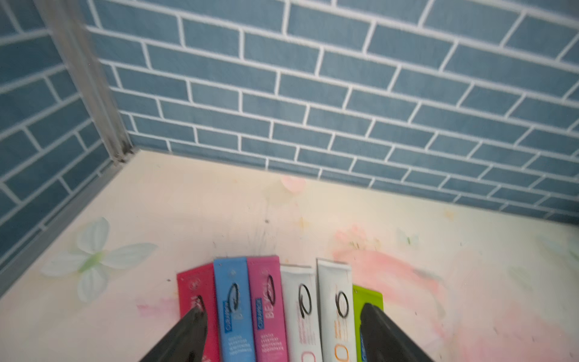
Is the green tube at x=365, y=296 left or right of the gripper, and by how much (cm)? A rough figure will do. Write numbers in words. -> right by eleven centimetres
Is the tool tip left of the toothpaste tube at x=268, y=322? Yes or no? -> no
From what the wrist cam shows, up or down to be dead-on the toothpaste tube at x=268, y=322? -> down
Is the white tube at x=334, y=273 further left than the gripper is? Yes or no? -> no
Looking down the gripper's axis, how far ahead of the tips is the white tube at x=334, y=273 (cm)? A rough figure will do. Write numbers in words. -> fourteen centimetres
